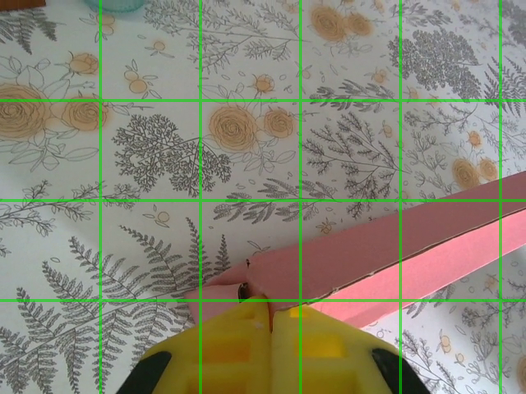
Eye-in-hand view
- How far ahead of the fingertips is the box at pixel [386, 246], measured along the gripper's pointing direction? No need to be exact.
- 3 centimetres along the approach axis.
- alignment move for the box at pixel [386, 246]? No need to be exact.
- Move the gripper 4 centimetres to the right and 1 centimetre up.
